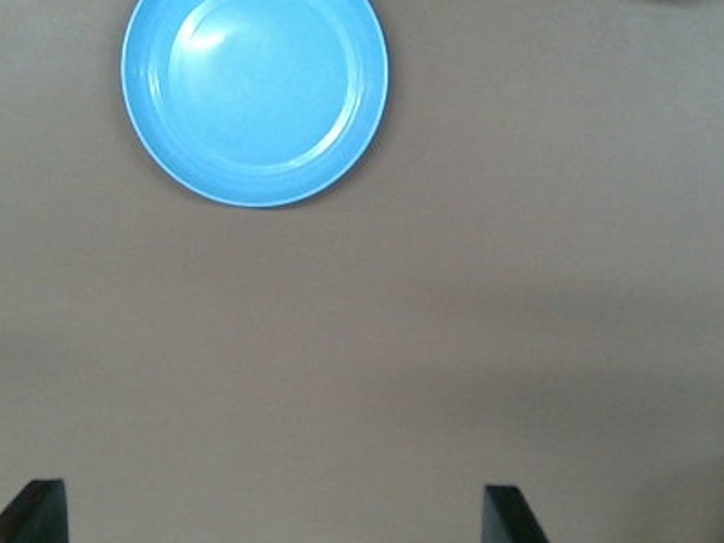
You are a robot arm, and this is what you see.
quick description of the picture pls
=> A blue plate sits on a plain greyish-brown surface, with two dark gripper fingertips showing at the bottom edge.
I need the actual distance from the sky blue plate at (255, 68) to the spot at pixel (386, 141), not the on-screen one. In inches, please. Round it.
=> Around 5 in, point to point.
How far does the camera sit from the sky blue plate at (255, 68), in inches? Round it.
=> Roughly 21 in from the viewpoint.
Length of the straight line joining the spot at pixel (95, 255) and the spot at pixel (532, 258), in inches? Round it.
=> It's about 14 in.
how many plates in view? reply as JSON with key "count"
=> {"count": 1}
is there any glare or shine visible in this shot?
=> Yes, there's a bright reflection toward the upper left of the round item.
Which of the spot at pixel (653, 174) and the spot at pixel (17, 518) is the camera farther from?
=> The spot at pixel (653, 174) is further away.
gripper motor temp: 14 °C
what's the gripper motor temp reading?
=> The gripper motor temperature reads 14 °C.
